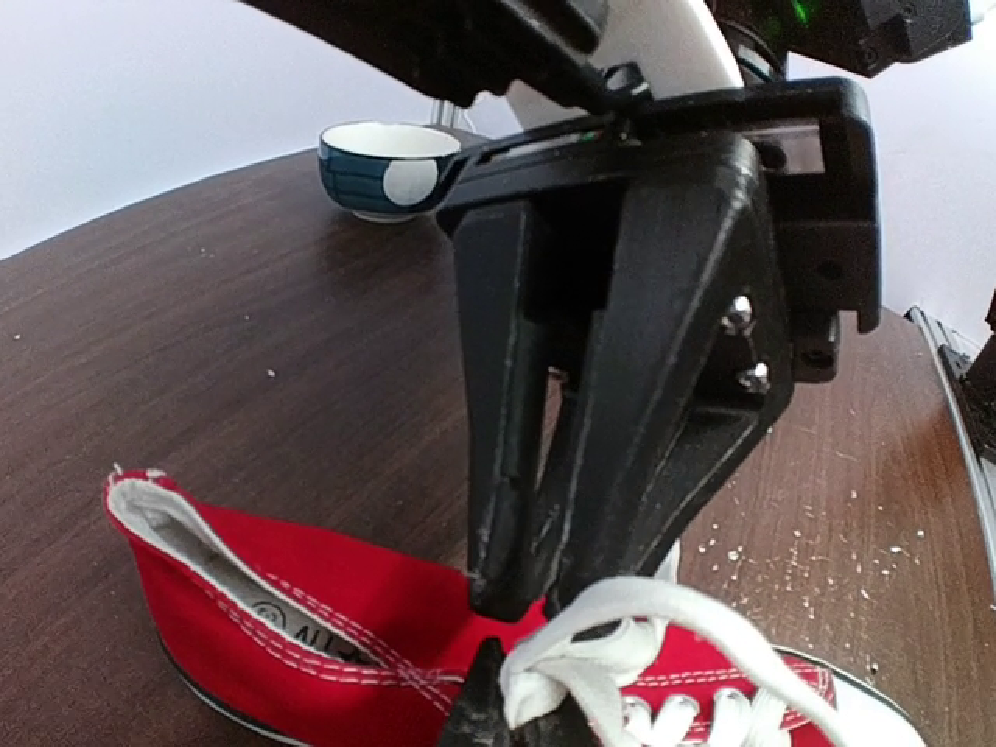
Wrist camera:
For the fingertips to be even with the shoe at <327, 638>, the arm must advance 1.1 cm.
From the lens, the blue bowl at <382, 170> is about 33.4 cm away.
The lateral move that lines the hand up with the shoe at <327, 638> is 4.4 cm to the left.
The lateral move that lines the hand up with the blue bowl is 9.4 cm to the left.
